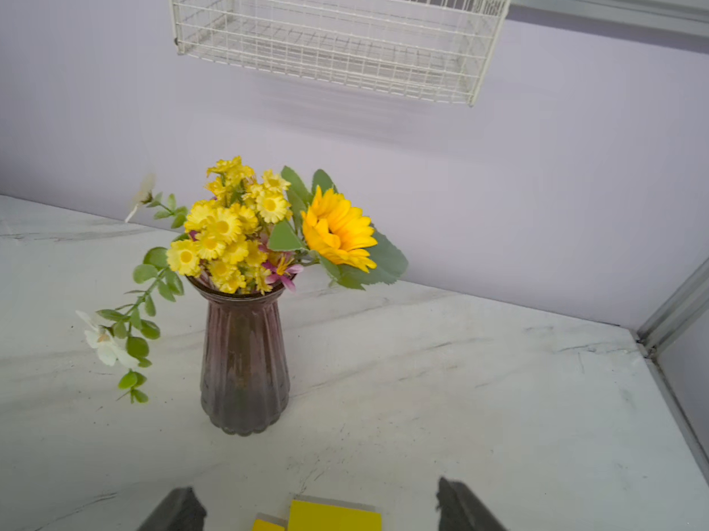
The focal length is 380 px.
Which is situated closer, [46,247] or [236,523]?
[236,523]

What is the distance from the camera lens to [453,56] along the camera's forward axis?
458 millimetres

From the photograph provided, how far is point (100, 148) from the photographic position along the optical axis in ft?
1.955

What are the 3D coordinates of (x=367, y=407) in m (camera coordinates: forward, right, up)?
(0.477, 0.014, -0.168)

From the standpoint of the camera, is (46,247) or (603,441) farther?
(46,247)

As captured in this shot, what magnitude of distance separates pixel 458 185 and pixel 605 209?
0.210 metres

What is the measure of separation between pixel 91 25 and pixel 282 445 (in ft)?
1.870

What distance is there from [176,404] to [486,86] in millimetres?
529

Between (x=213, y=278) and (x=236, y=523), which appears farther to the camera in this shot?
(x=236, y=523)

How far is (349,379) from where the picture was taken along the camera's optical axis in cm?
50.1

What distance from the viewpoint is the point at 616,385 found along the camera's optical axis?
0.589 meters

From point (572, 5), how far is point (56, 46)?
2.126ft

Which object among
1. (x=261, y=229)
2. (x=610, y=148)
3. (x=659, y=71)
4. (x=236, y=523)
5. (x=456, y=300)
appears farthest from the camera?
(x=456, y=300)

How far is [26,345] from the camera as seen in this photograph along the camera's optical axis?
44.1 cm

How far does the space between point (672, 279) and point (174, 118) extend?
2.619ft

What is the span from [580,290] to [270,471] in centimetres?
56.1

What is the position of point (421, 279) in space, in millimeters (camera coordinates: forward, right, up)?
(683, 113, -25)

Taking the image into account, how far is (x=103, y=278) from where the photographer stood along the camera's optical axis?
54.6cm

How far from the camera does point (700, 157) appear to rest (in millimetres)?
554

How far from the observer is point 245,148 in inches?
22.84

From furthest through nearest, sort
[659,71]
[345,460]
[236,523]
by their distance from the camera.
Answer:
[659,71] → [345,460] → [236,523]

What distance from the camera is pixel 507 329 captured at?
63.1 cm

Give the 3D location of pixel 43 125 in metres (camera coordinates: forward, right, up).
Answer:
(0.583, -0.506, 0.211)
